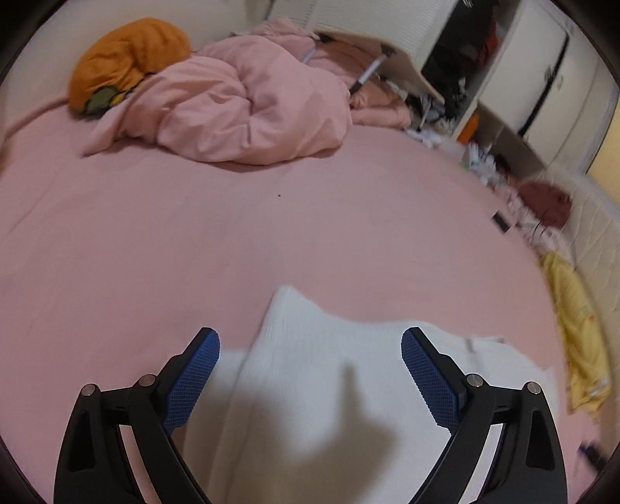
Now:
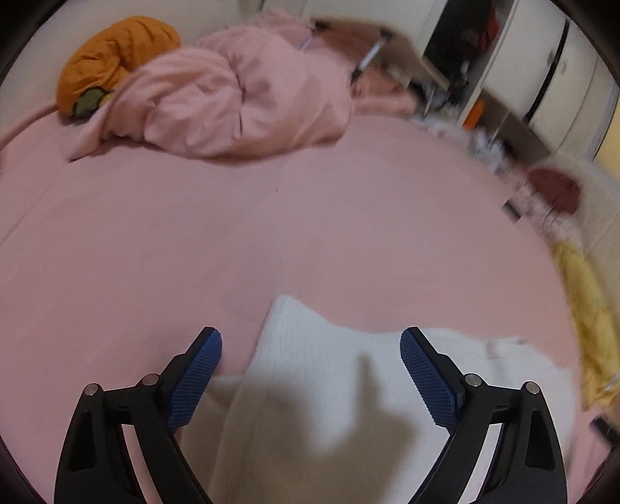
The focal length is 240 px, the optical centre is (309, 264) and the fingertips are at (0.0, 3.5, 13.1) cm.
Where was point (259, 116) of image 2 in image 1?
[265, 128]
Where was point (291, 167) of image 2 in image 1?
[293, 174]
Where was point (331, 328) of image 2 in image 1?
[327, 316]
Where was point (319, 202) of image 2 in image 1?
[318, 205]
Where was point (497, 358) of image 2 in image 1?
[474, 354]
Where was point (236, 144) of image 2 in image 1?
[244, 153]
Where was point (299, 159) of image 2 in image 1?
[301, 167]
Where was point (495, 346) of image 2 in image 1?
[476, 344]
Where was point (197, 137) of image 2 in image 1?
[207, 144]
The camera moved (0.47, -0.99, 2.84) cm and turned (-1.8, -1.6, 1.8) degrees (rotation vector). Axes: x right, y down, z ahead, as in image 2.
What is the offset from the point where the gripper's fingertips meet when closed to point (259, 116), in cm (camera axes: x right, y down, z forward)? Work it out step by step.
Same point in image 1: (265, 128)
Lens distortion: too large to triangulate
Depth by eye: about 24.1 cm
Right of the camera: about -6.0 cm
Down from the camera: about -17.5 cm
From the fingertips = (right, down, depth) - fingertips = (-6.0, -17.5, 24.1) - (0.0, 3.5, 13.1) = (-6.0, -21.0, 11.0) cm
Between the fingers? no
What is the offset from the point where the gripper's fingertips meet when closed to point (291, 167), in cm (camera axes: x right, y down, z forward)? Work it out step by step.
Same point in image 1: (293, 174)
Lens distortion: small
With the camera's turn undone = (293, 174) rotated by (1.8, 1.6, -1.8) degrees = (297, 166)
Parallax in x = 297 - 291 = 6 px, too small to triangulate
Depth by eye: about 28.2 cm
Right of the camera: about -2.3 cm
Down from the camera: about -12.1 cm
From the fingertips = (right, down, depth) - fingertips = (-2.3, -12.1, 28.2) - (0.0, 3.5, 13.1) = (-2.3, -15.6, 15.1) cm
Between the fingers? no
